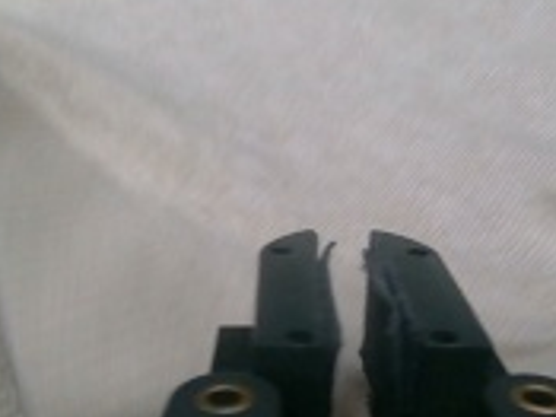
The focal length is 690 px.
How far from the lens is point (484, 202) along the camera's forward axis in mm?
198

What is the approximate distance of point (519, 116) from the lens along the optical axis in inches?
8.52

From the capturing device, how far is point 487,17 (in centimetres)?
24.2

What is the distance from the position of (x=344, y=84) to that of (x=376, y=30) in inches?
1.10

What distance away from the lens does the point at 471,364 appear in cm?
7.7

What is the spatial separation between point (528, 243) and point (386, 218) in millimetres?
40

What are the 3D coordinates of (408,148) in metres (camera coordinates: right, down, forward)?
(0.040, -0.018, 0.211)

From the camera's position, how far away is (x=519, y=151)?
0.683ft

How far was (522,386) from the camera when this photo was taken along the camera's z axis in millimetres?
73

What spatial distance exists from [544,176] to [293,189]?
73mm

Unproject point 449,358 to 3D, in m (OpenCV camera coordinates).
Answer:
(0.019, 0.017, 0.077)

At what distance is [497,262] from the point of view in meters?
0.185

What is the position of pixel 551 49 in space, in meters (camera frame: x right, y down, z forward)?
(0.091, -0.052, 0.232)

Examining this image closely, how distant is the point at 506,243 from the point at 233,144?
0.275 ft

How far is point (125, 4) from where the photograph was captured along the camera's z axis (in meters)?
0.249

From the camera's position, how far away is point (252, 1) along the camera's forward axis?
0.248 m
